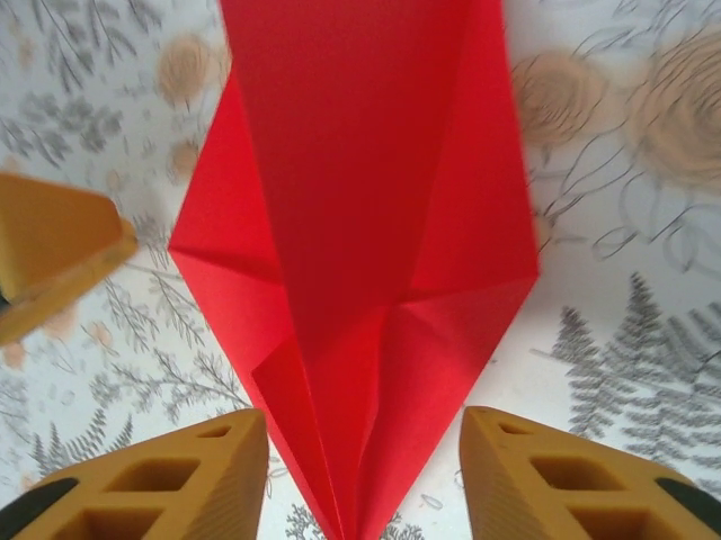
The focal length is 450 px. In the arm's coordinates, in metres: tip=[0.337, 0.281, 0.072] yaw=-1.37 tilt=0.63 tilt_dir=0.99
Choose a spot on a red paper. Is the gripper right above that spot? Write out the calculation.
Red paper: at (354, 248)
Where the gripper would land: (427, 382)
Offset right in the image ≈ -0.017 m
Offset up in the image ≈ 0.039 m
Image right, in the arm's axes = (cos(yaw), sin(yaw)) = (cos(-1.37), sin(-1.37)) = (0.199, -0.980)
Image up, in the arm's axes = (-sin(yaw), cos(yaw)) = (0.980, 0.199)
Move = offset right · image right + offset up · image up = -0.017 · (0.199, -0.980) + 0.039 · (0.980, 0.199) = (0.035, 0.024) m
Target = tip + move = (0.337, 0.281) + (0.035, 0.024) = (0.372, 0.305) m
Length of the move = √(0.035² + 0.024²) = 0.042 m
Lined up (within 0.02 m)? 0.042 ≥ 0.02, so no
